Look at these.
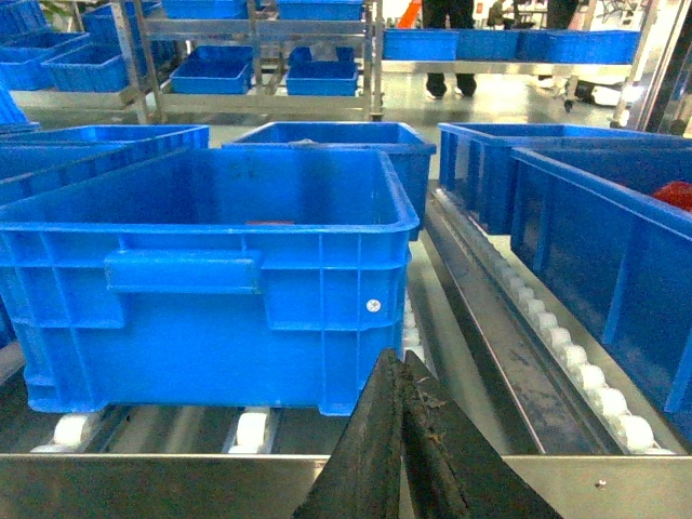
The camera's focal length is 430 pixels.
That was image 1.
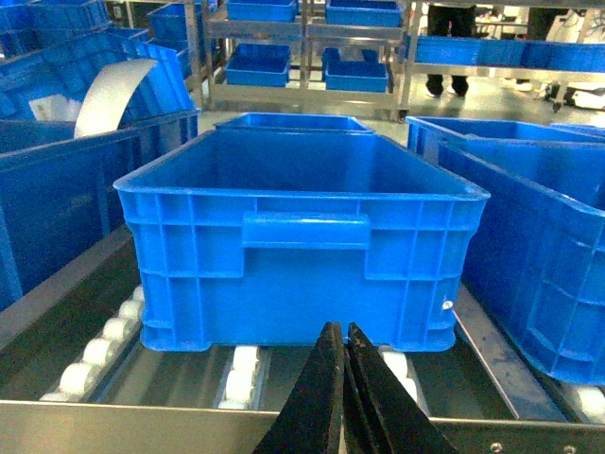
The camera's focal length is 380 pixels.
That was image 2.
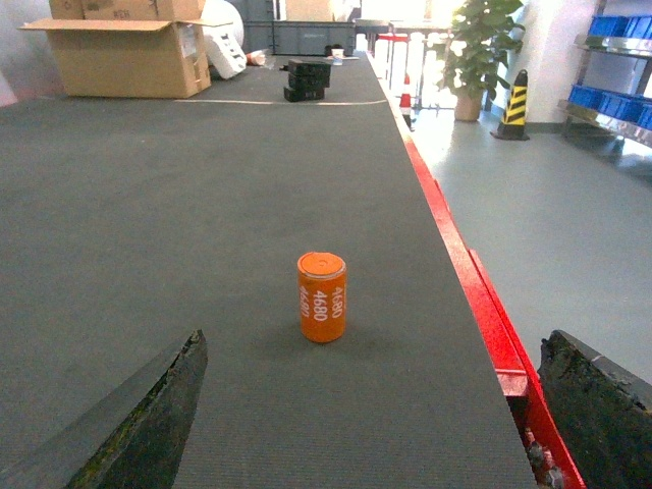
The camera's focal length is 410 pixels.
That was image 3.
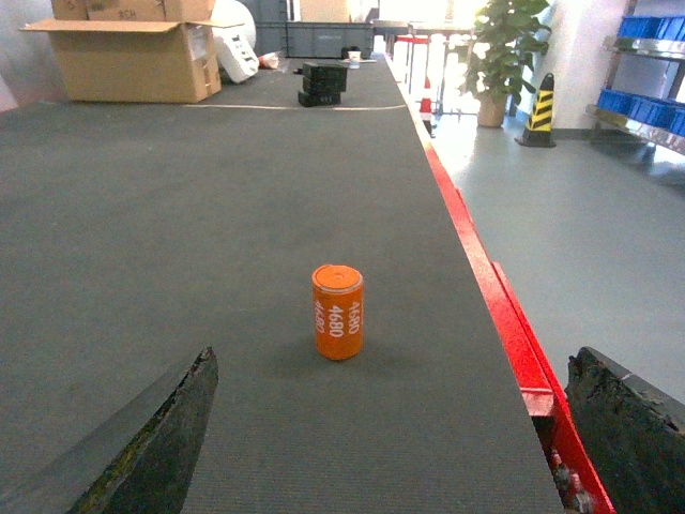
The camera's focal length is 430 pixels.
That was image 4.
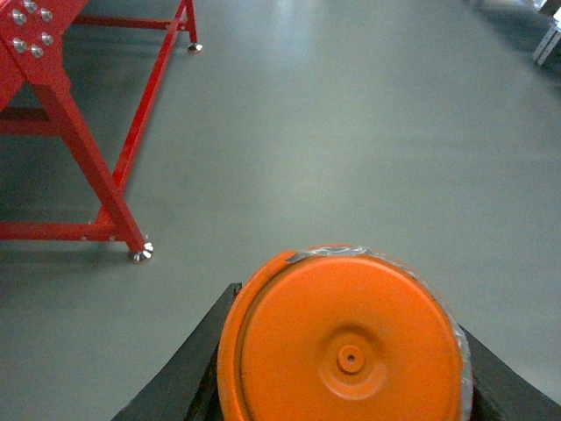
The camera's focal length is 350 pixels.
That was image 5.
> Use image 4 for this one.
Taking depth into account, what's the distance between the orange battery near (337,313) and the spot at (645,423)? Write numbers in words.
Twelve inches.
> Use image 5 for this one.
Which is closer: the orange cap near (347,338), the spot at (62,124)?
The orange cap near (347,338).
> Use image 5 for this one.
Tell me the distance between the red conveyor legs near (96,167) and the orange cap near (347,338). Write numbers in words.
Thirty-five inches.
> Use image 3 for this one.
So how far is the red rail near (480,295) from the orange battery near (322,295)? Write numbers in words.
Eight inches.
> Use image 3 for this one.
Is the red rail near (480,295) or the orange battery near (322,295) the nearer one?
The orange battery.
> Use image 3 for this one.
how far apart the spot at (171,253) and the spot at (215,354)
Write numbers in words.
Nine inches.
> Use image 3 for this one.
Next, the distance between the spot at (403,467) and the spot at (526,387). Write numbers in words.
Six inches.
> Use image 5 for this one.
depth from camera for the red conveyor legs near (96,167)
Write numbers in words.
Thirty-two inches.
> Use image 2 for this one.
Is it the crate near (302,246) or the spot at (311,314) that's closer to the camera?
The crate near (302,246).
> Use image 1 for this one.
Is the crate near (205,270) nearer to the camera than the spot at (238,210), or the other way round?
The crate near (205,270).
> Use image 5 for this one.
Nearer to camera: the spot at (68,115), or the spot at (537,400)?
The spot at (537,400).
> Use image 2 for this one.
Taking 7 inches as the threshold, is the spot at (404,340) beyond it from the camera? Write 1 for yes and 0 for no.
1
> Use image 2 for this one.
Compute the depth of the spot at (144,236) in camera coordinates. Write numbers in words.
Thirteen inches.
